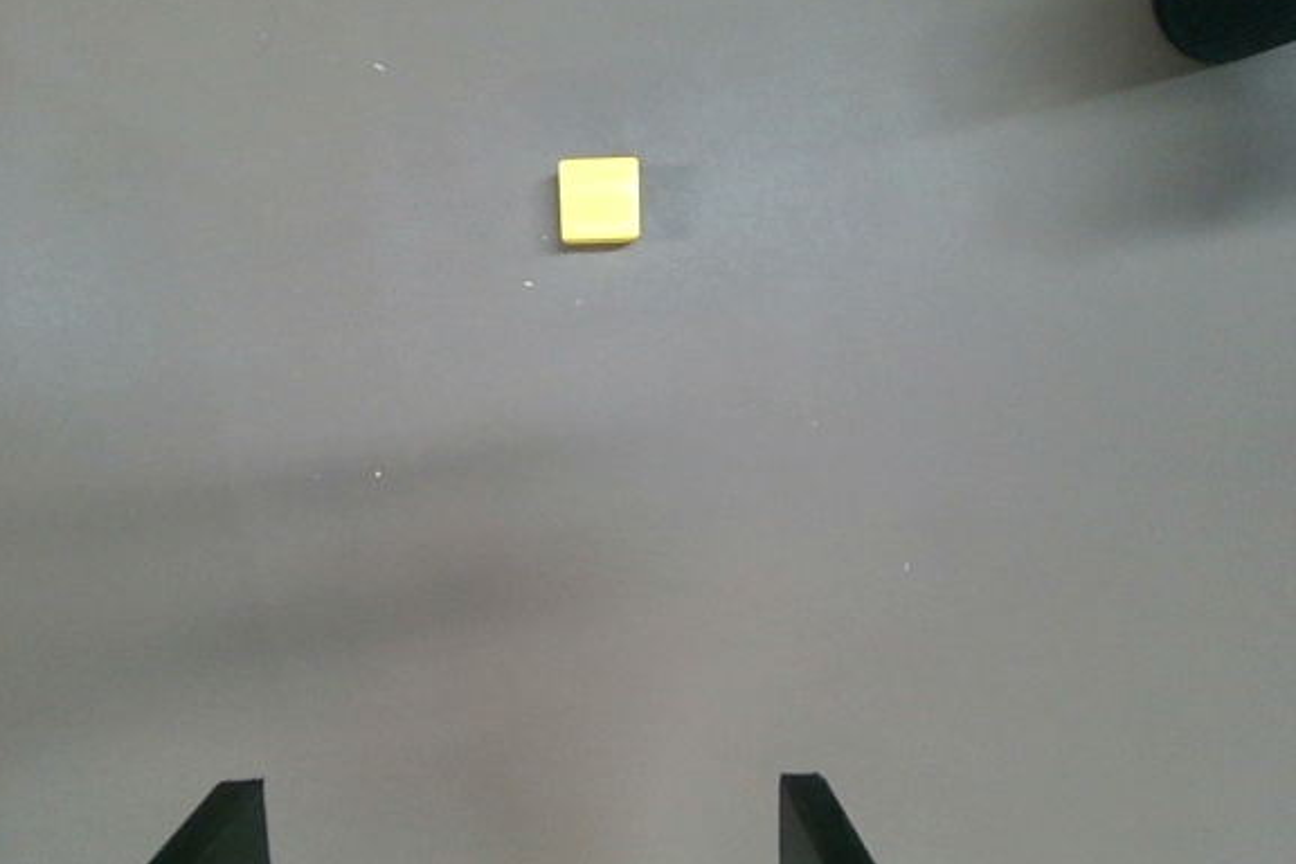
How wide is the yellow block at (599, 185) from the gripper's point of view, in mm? Maybe 48 mm.
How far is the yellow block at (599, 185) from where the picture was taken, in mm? The yellow block at (599, 185) sits about 544 mm away.
